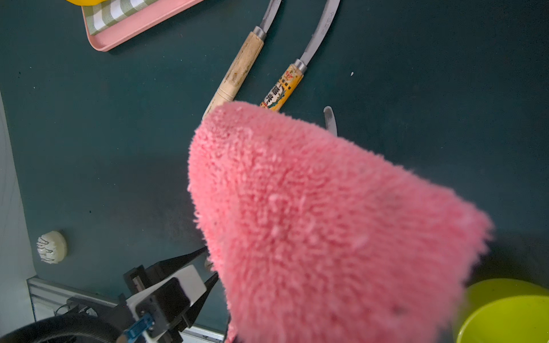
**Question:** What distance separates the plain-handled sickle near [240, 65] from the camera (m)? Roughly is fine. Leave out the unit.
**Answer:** 0.26

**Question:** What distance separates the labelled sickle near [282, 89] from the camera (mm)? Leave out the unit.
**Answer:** 246

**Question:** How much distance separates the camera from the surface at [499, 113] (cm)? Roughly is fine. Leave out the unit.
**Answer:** 19

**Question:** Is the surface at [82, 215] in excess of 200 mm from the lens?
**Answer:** Yep

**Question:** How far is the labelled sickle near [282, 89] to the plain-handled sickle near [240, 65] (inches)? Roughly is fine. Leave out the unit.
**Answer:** 3

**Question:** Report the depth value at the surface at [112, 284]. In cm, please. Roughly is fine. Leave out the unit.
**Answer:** 43

